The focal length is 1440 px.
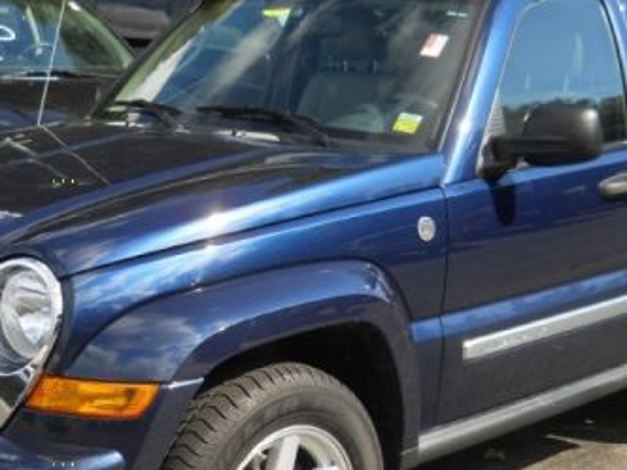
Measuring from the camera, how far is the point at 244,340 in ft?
11.1

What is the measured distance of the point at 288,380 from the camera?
353 centimetres

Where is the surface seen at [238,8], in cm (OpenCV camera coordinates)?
(-26, -78, 492)

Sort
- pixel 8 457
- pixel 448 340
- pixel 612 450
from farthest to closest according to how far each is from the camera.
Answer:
pixel 612 450
pixel 448 340
pixel 8 457

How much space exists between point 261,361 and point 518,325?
970 millimetres

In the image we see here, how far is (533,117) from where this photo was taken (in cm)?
413

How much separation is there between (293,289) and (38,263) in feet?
2.09

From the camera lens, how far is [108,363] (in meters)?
3.23

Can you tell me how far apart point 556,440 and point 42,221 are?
268cm

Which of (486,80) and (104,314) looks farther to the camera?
(486,80)

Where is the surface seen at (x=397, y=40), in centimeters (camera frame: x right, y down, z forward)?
(26, -60, 442)

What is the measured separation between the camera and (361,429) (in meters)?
3.71

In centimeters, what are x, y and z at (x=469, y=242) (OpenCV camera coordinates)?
(44, 2, 408)

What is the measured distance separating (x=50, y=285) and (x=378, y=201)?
1004 millimetres

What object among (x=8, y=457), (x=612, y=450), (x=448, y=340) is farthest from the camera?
(x=612, y=450)

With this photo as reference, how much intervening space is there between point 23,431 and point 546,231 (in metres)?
1.81

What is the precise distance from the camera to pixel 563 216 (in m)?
4.40

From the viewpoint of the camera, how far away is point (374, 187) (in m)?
3.87

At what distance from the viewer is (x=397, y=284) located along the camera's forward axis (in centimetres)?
386

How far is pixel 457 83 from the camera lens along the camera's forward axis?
4217 mm

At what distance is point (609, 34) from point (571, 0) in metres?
0.19

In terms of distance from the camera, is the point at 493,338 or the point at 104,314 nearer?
the point at 104,314

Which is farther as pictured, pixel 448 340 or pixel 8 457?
pixel 448 340
